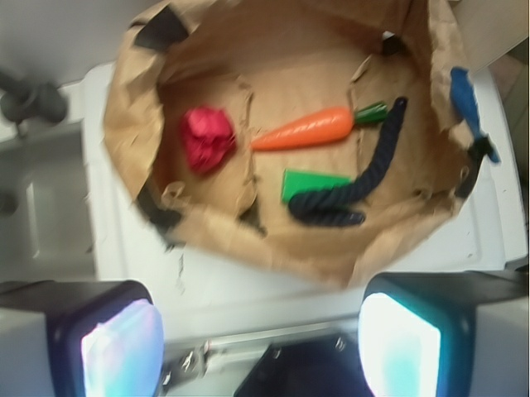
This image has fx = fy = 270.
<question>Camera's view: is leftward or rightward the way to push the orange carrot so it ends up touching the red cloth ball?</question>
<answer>leftward</answer>
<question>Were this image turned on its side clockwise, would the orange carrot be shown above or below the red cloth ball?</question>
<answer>below</answer>
